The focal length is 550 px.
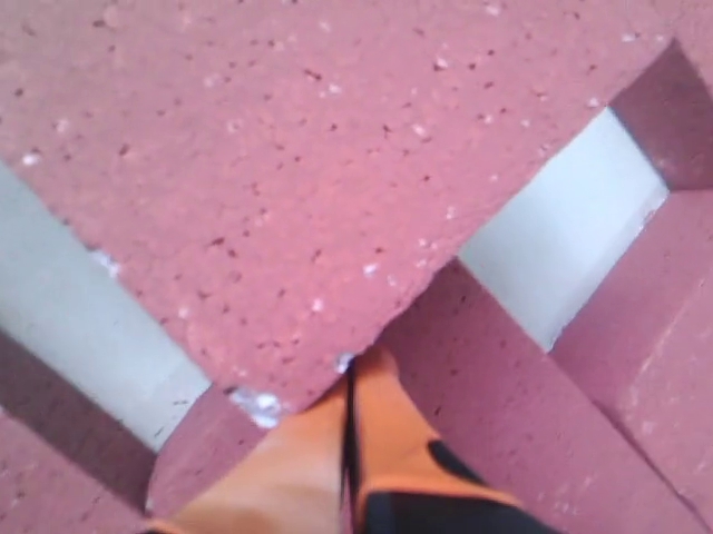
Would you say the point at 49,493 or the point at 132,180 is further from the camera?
the point at 49,493

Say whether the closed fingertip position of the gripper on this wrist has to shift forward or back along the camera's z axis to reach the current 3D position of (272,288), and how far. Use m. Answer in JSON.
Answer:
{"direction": "back", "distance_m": 0.028}

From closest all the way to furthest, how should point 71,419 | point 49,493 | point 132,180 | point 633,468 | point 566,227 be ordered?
point 132,180 < point 49,493 < point 71,419 < point 633,468 < point 566,227

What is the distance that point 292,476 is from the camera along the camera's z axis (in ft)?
0.231

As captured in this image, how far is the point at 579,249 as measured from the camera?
0.853 feet

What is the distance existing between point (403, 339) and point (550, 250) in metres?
0.107

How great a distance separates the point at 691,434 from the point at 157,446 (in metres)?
0.208

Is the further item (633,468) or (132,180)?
(633,468)

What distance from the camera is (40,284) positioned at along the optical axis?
194 mm

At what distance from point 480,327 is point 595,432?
0.064 meters

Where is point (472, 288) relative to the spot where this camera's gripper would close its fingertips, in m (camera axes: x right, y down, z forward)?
(0.041, -0.017, 0.070)

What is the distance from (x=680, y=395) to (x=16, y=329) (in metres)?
0.249

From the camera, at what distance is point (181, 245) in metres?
0.091

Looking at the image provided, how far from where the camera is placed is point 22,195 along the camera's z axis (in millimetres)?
192

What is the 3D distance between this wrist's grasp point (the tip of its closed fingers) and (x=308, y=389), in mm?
30

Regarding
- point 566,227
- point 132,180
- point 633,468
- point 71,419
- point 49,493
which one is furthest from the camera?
point 566,227

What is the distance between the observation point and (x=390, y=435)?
82 millimetres

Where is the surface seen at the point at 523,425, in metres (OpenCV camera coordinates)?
(0.060, 0.065, 0.198)

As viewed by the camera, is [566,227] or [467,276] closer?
[467,276]

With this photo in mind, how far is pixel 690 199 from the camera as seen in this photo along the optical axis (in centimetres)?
25.7

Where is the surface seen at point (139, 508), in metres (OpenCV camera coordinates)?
(-0.065, 0.080, 0.168)

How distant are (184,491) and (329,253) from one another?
0.115 m

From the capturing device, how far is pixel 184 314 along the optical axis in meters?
0.090

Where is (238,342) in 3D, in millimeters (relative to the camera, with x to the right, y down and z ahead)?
(-19, 16, 91)

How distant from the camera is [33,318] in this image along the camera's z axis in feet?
0.637

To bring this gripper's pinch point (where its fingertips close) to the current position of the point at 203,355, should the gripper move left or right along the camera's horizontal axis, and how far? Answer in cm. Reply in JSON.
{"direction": "left", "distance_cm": 2.5}

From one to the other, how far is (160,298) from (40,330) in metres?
0.133
